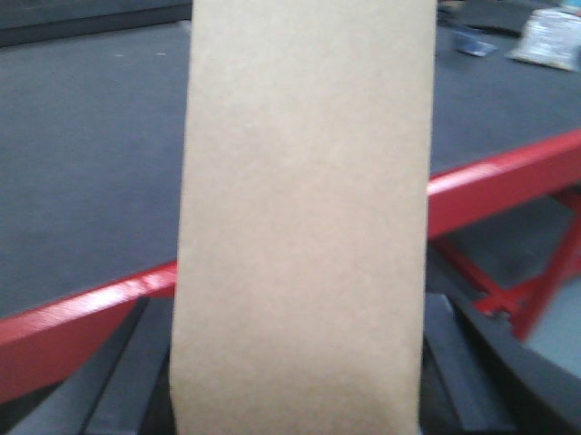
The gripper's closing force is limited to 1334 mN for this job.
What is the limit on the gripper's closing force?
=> 1334 mN
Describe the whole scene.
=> A plain tan, cardboard-like object fills the middle of the view, with dark gripper parts on either side of its lower end. Behind it is a dark grey table with a red frame. A few blurry items, including a shiny silver one, lie near the top right.
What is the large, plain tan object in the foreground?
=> It looks like a piece of cardboard or a cardboard box, seen close up.
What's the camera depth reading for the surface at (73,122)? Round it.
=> About 75 centimeters from the camera.
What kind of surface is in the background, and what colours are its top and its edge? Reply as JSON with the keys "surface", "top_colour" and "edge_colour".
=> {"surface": "table", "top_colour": "dark grey", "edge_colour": "red"}
